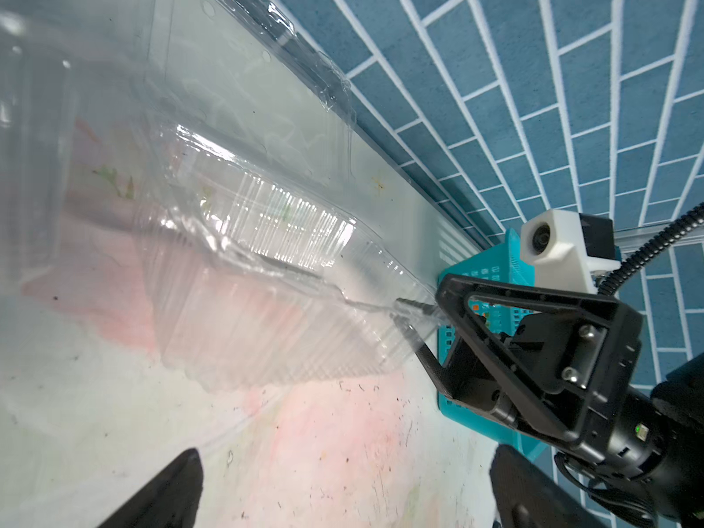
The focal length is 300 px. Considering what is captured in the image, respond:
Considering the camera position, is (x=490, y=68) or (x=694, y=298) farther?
(x=694, y=298)

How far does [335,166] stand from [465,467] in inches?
18.43

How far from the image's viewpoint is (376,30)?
26.1cm

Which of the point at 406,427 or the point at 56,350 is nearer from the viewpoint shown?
the point at 56,350

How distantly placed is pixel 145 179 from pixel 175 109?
0.156ft

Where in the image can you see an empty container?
(281, 292)

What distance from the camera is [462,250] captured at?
544 millimetres

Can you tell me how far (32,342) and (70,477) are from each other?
58 millimetres

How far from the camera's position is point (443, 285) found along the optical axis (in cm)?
16.7

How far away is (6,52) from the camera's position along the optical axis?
0.130 m

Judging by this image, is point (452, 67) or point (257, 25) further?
point (452, 67)

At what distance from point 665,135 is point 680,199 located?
0.194 m

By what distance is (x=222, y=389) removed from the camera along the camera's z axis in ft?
0.588

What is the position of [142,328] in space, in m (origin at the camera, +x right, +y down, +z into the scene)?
(-0.111, 0.032, 0.153)

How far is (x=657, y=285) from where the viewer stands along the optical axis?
0.562 m

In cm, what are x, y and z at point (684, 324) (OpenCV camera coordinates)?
(58.9, 10.1, 52.7)

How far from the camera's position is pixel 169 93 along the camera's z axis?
0.593ft

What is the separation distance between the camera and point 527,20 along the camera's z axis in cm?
24.8
